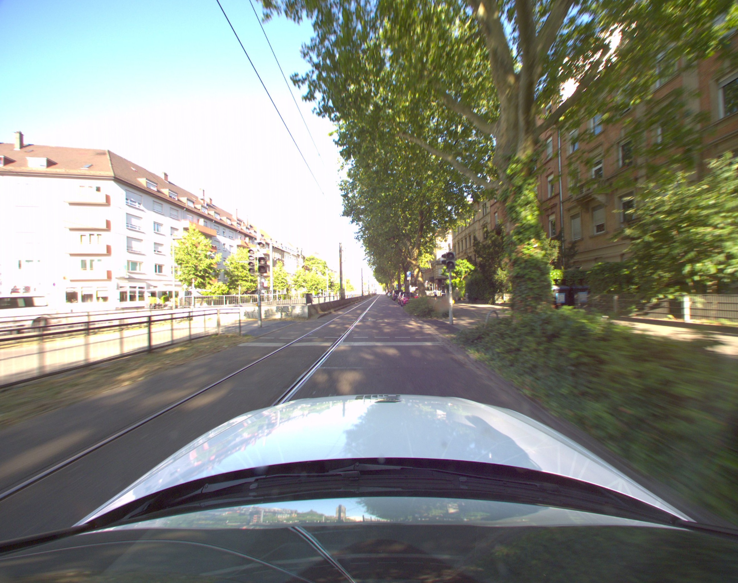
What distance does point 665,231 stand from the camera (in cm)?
941

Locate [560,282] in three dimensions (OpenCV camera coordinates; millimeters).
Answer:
(11384, -458, 16875)

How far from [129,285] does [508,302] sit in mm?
43189

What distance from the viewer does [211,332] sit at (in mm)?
9346

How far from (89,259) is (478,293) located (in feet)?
141

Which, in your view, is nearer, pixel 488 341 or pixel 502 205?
pixel 488 341

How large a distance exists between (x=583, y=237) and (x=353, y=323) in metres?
19.6

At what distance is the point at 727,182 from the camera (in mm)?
7937

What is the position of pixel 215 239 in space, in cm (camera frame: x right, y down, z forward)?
(-2980, -925, 5178)

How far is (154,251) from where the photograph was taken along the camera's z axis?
3808 centimetres

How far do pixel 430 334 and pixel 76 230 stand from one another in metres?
43.0

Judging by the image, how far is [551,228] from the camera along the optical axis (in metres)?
25.3

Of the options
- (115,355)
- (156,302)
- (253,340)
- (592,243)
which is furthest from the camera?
(156,302)

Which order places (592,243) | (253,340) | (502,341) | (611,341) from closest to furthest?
1. (611,341)
2. (502,341)
3. (253,340)
4. (592,243)

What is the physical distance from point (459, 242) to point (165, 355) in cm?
5285

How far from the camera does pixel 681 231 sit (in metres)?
8.62

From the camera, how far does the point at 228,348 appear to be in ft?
22.8

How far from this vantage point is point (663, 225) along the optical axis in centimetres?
913

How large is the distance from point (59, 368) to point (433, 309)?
1366 centimetres

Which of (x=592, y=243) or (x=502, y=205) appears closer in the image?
(x=502, y=205)

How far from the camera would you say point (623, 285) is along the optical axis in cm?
1138

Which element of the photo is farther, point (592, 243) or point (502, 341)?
point (592, 243)

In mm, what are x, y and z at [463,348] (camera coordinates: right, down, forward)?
(2104, 1357, 6494)
